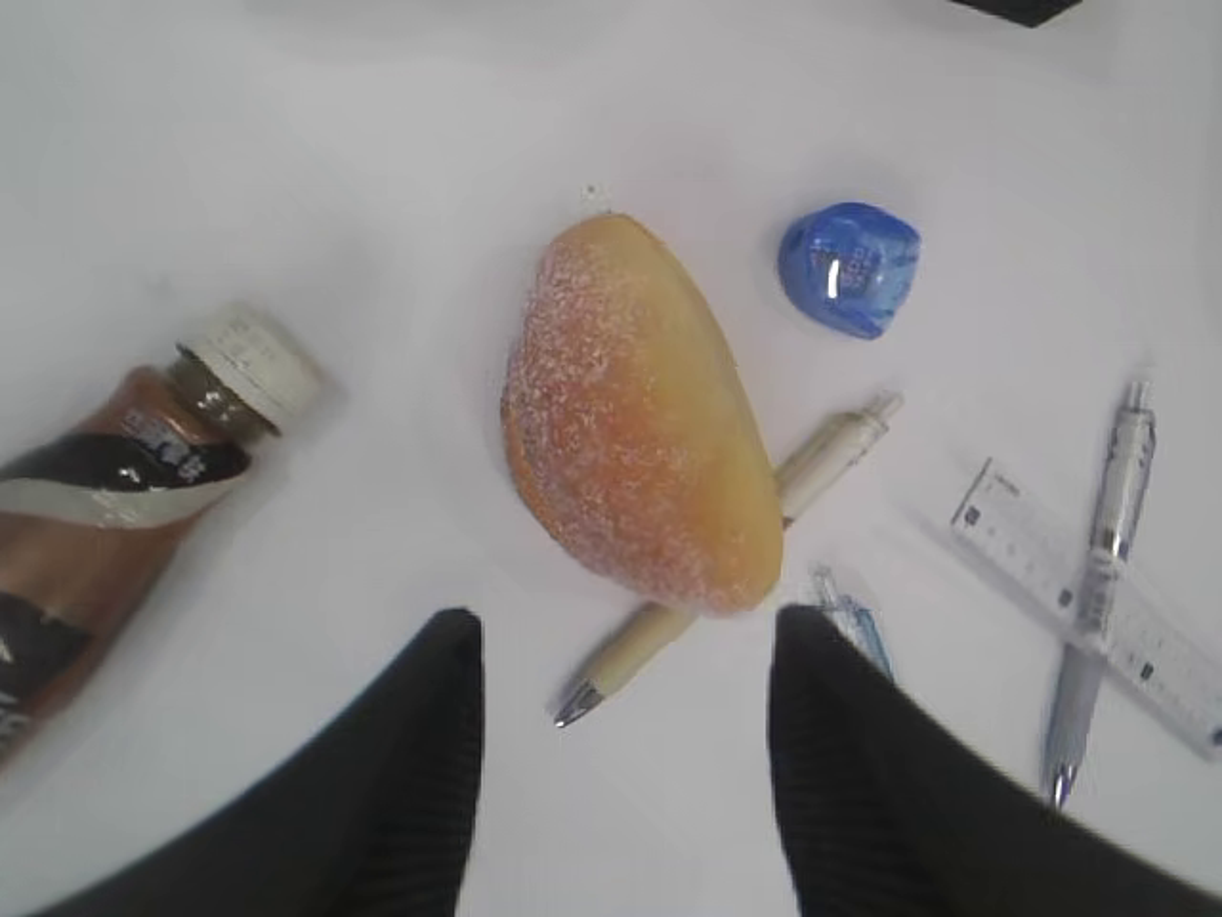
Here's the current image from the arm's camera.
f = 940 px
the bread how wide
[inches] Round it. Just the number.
3

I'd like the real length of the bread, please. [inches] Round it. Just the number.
4

